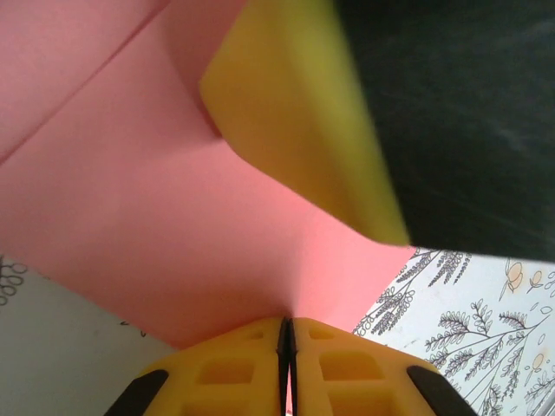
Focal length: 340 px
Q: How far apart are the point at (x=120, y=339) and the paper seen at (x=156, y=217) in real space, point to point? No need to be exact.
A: 1 inch
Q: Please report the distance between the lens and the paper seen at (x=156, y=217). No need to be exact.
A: 3 inches
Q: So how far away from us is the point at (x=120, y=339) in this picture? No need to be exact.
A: 3 inches
